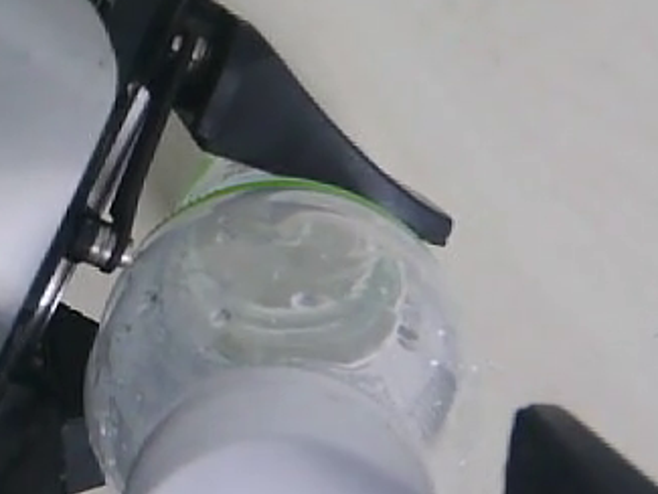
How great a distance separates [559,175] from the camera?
0.34 m

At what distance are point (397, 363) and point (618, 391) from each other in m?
0.21

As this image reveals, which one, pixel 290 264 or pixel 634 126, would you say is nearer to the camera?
pixel 290 264

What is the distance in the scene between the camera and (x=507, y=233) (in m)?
0.34

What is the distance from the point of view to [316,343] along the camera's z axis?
0.466 feet

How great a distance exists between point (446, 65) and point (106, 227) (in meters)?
0.18

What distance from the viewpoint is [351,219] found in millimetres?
172

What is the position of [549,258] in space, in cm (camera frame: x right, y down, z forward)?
(7.3, 0.4, 33.8)

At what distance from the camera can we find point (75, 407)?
0.20 m

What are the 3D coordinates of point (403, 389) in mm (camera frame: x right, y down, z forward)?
(11, 20, 145)

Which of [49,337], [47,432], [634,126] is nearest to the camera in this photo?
[47,432]

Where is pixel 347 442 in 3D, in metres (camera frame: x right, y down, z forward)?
(0.002, 0.022, 0.114)

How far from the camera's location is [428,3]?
1.106 ft

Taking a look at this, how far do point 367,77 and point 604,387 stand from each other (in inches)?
5.09

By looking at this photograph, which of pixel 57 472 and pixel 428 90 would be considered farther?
pixel 428 90

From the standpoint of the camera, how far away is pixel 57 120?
11.7cm

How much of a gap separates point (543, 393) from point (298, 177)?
6.69 inches

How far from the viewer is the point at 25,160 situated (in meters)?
0.12

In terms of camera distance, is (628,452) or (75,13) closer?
(75,13)

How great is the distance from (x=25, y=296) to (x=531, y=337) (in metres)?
0.24

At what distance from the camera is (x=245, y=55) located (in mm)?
186

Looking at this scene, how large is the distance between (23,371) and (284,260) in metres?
0.08

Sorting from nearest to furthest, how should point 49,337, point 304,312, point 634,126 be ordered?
point 304,312 < point 49,337 < point 634,126
